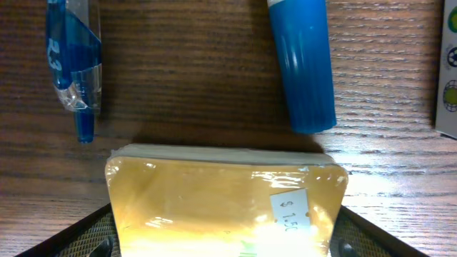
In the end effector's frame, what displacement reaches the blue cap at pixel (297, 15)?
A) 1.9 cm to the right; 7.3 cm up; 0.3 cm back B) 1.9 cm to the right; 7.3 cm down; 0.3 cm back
A
